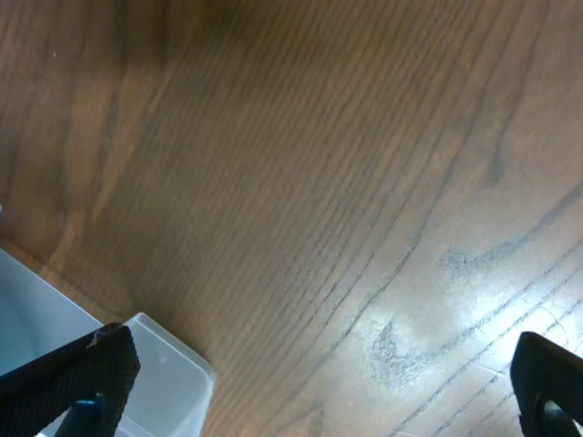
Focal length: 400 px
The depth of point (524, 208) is 0.208 m.
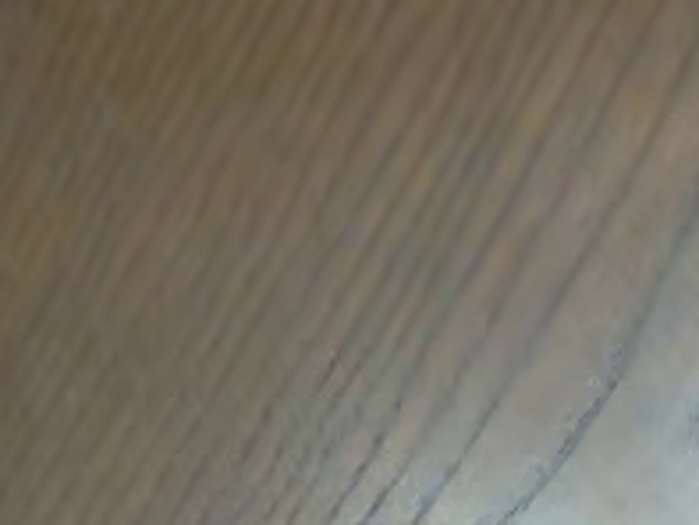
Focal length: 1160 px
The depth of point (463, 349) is 0.225 m.
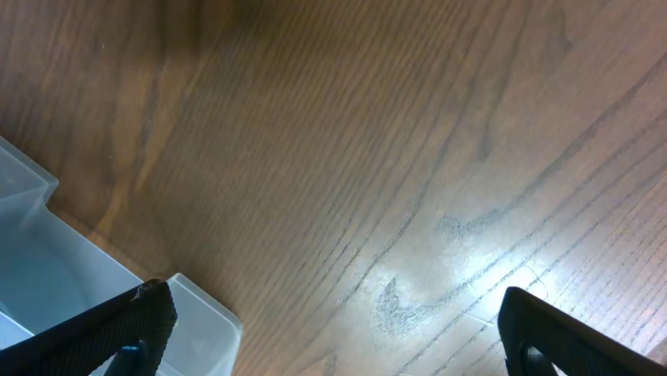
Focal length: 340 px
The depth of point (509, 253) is 0.229 m.
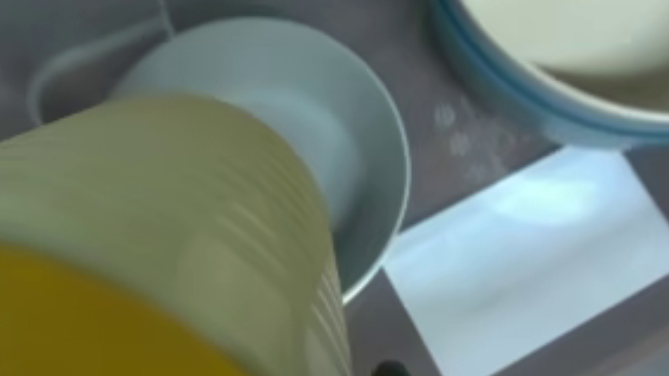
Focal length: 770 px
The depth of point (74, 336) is 0.146 m.
